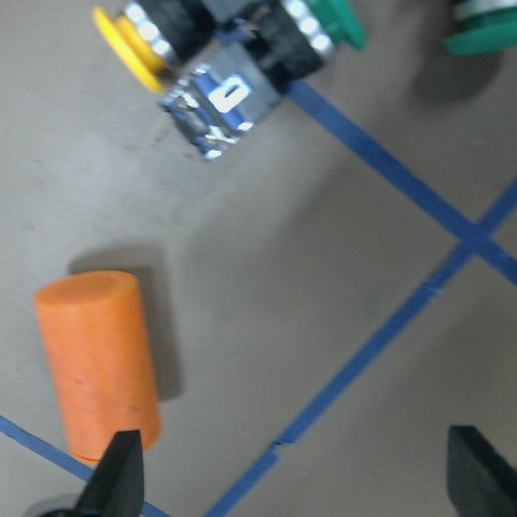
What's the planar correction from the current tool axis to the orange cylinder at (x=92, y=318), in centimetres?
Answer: 8.2 to the left; 2.6 up
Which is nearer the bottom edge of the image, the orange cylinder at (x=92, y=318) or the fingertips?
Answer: the fingertips
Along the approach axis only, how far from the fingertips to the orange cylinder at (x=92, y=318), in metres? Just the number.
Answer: 0.059
